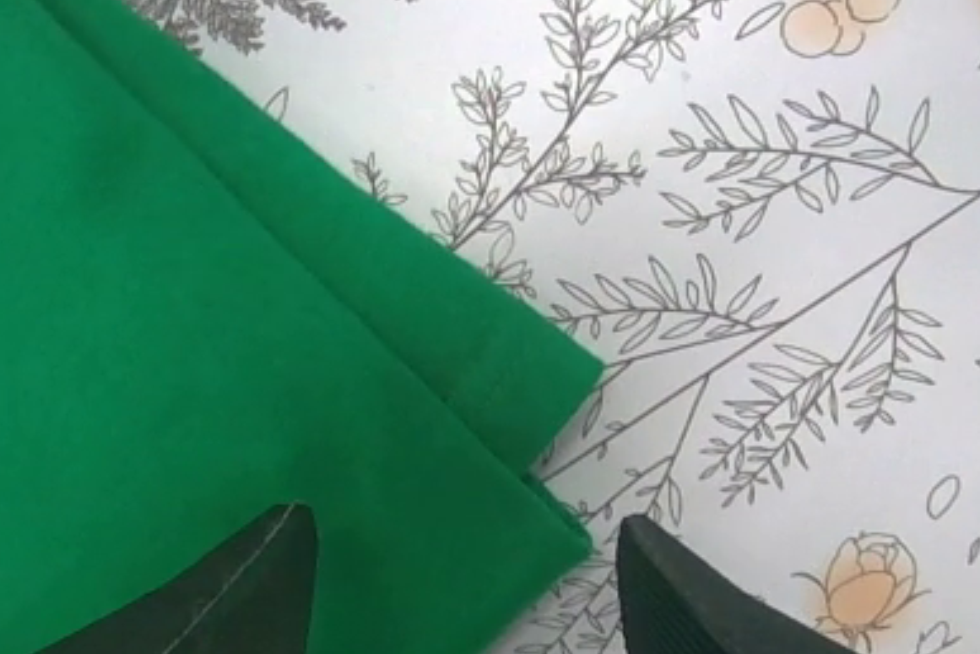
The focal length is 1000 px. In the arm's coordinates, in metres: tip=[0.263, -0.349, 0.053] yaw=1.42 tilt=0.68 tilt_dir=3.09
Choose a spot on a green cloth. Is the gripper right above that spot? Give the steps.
Green cloth: at (34, 315)
Where the gripper would land: (469, 493)
Gap right in the picture ~ -0.072 m
Gap up in the picture ~ 0.030 m
Picture right, in the arm's axes = (cos(yaw), sin(yaw)) = (cos(1.42), sin(1.42)) = (0.150, 0.989)
Picture up, in the arm's axes = (-sin(yaw), cos(yaw)) = (-0.989, 0.150)
Move = gap right * picture right + gap up * picture up = -0.072 * (0.150, 0.989) + 0.030 * (-0.989, 0.150) = (-0.040, -0.067) m
Goal = tip + move = (0.263, -0.349) + (-0.040, -0.067) = (0.223, -0.416) m
Distance to move = sqrt((-0.040)**2 + (-0.067)**2) = 0.078 m
Lined up (within 0.02 m)? 0.078 >= 0.02, so no
